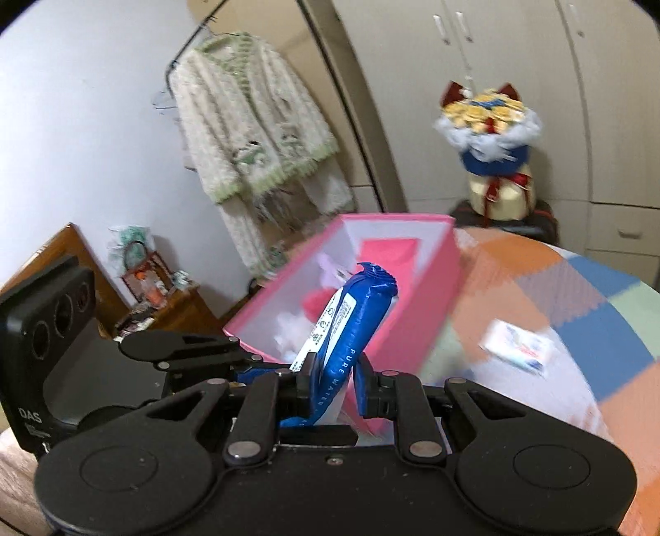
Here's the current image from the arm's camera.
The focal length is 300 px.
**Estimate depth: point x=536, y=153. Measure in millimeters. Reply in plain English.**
From where the picture was taken, point x=536, y=153 is about 745 mm away.

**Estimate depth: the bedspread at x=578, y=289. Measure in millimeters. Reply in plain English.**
From where the picture was taken, the bedspread at x=578, y=289 is about 355 mm away.

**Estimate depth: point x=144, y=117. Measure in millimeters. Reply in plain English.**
From where the picture was taken, point x=144, y=117 is about 1136 mm away.

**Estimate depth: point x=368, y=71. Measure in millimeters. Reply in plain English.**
From where the picture was taken, point x=368, y=71 is about 849 mm away.

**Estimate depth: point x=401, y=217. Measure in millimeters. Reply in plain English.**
From where the picture was taken, point x=401, y=217 is about 454 mm away.

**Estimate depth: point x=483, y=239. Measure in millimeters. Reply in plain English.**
From where the picture was taken, point x=483, y=239 is about 537 mm away.

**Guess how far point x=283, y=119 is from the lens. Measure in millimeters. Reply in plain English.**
Seen from the camera, point x=283, y=119 lies at a depth of 1066 mm.

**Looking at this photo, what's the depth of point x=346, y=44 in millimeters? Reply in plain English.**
The camera sees point x=346, y=44 at a depth of 988 mm.

